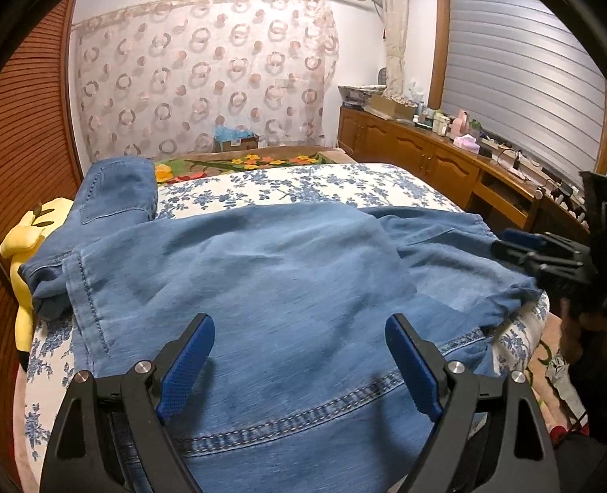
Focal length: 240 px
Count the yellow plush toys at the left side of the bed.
There is one yellow plush toy.
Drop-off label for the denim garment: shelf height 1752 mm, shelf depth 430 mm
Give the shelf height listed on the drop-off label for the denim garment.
The shelf height is 1752 mm.
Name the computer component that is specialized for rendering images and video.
The graphics processing unit (GPU)
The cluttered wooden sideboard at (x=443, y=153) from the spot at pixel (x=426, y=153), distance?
13.1 cm.
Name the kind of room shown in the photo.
A bedroom
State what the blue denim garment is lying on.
The blue denim garment is on a bed with a white and blue floral sheet.
